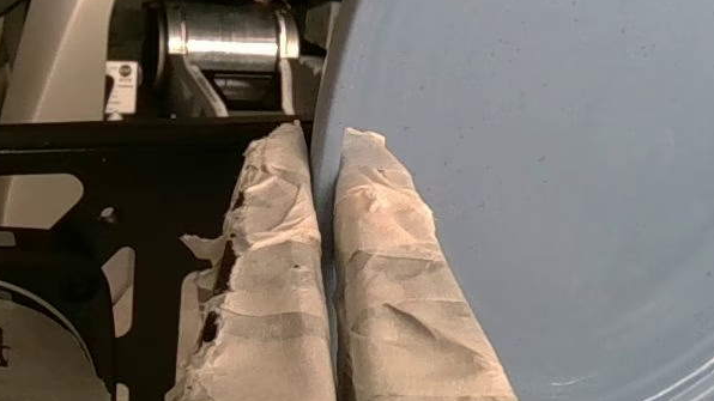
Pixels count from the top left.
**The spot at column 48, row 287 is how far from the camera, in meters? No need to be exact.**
0.21 meters

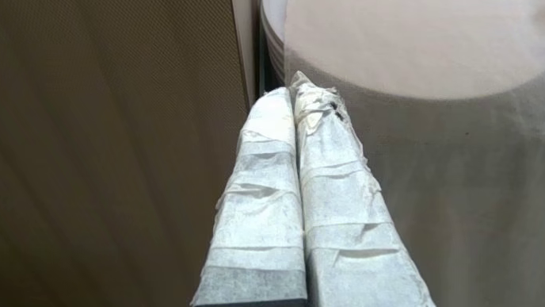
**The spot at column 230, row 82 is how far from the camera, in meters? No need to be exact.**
0.42 meters

